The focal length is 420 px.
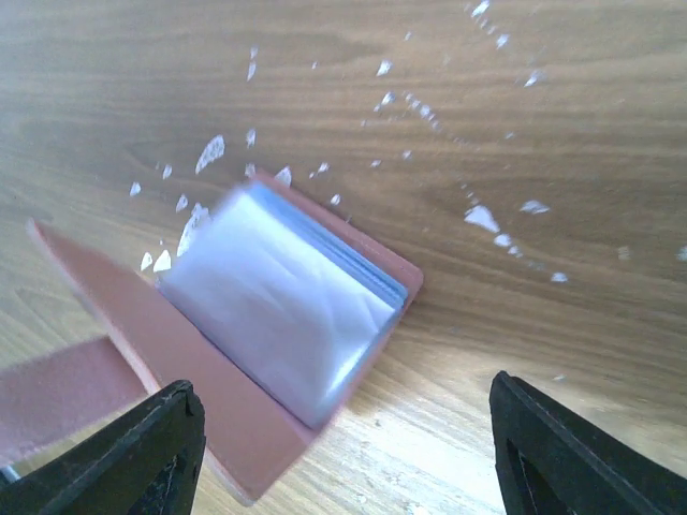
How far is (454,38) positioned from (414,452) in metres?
0.170

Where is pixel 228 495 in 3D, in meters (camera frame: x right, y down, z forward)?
(-0.060, 0.121, 0.214)

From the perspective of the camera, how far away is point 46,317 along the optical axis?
0.327 m

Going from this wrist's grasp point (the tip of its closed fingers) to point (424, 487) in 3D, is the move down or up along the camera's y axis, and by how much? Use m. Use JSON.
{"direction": "down", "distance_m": 0.057}

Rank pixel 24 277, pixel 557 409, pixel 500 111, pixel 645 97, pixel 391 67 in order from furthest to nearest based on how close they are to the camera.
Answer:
pixel 24 277, pixel 391 67, pixel 500 111, pixel 645 97, pixel 557 409

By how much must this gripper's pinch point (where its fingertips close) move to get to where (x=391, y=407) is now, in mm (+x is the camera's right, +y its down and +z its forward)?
(19, 28, 78)

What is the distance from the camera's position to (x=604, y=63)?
0.145m

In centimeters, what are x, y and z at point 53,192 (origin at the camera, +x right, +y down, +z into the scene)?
(-23.9, -5.5, 34.0)

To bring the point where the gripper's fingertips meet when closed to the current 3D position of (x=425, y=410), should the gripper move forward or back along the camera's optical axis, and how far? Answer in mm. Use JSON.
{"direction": "forward", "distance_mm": 70}

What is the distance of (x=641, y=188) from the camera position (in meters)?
0.136

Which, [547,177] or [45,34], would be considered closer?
[547,177]

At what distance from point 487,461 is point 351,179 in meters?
0.128

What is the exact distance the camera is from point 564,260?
146 millimetres

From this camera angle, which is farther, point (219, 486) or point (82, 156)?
point (82, 156)

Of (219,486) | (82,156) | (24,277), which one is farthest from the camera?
(24,277)

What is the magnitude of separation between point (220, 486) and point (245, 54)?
0.236 metres

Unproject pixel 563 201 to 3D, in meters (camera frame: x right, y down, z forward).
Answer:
(0.077, -0.021, 0.147)

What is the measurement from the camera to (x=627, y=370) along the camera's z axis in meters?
0.133

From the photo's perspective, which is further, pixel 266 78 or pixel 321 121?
pixel 266 78

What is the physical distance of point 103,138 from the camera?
30.7 cm

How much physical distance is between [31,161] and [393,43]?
13.60 inches

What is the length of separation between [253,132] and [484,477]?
0.195m

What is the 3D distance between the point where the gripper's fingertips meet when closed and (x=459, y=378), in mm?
79

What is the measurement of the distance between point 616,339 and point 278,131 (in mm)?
176

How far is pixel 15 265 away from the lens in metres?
0.363

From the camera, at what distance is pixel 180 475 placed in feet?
0.279

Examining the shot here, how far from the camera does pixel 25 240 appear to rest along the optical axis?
357 mm
